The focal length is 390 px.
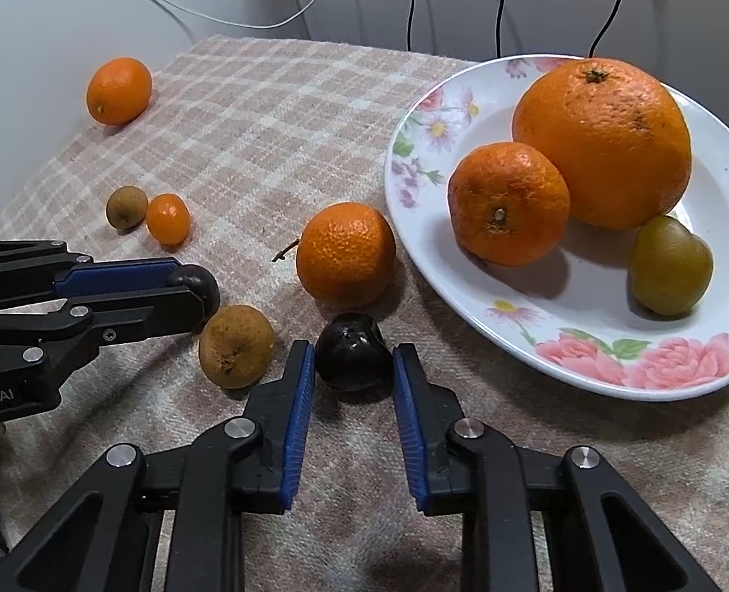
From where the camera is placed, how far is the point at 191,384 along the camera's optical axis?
13.9 centimetres

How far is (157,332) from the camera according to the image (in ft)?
0.432

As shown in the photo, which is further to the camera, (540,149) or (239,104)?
(239,104)

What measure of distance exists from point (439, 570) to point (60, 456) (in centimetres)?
16.1

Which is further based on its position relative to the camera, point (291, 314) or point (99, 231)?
point (99, 231)

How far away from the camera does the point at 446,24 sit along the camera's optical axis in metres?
0.375

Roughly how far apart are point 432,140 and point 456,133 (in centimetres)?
1.5

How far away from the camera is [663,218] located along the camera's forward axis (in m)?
0.102

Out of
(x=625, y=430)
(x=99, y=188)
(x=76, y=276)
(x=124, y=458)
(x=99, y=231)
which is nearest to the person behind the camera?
(x=124, y=458)

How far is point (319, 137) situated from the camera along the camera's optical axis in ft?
0.682

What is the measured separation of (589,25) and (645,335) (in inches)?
14.06

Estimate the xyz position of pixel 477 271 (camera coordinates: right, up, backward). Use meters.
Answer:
(0.035, 0.007, -0.119)

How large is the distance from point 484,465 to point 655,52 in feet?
1.358

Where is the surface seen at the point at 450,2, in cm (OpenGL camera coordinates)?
(10.3, 33.2, -34.7)

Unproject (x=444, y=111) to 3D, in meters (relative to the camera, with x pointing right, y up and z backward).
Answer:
(0.037, 0.081, -0.157)

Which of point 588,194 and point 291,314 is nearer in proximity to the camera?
point 588,194

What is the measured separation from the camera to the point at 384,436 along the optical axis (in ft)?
0.392

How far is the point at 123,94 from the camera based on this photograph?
0.868ft

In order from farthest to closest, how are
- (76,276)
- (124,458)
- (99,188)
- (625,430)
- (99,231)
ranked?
(99,188), (99,231), (76,276), (625,430), (124,458)

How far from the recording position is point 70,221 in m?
0.218

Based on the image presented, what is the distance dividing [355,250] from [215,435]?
0.232ft

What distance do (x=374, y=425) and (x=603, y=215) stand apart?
10.4cm

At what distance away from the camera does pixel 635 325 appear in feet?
0.359
